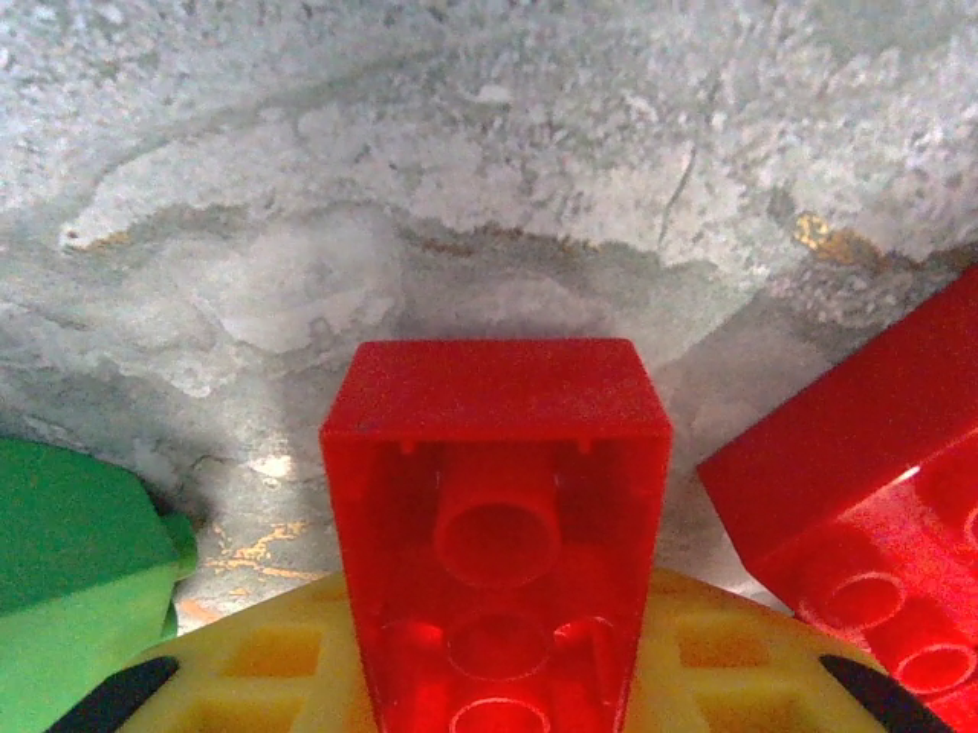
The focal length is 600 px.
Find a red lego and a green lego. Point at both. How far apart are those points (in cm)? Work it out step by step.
Red lego: pixel (497, 466), depth ≈ 5.4 cm
Green lego: pixel (93, 564), depth ≈ 7.1 cm
Difference in the image plane ≈ 5.1 cm
Depth difference = 7.1 − 5.4 = 1.7 cm
Total distance = √(difference in the image plane² + depth difference²) = √(5.1² + 1.7²) = 5.4 cm
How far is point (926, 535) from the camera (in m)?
0.066
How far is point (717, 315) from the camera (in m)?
0.073
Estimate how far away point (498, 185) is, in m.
0.065
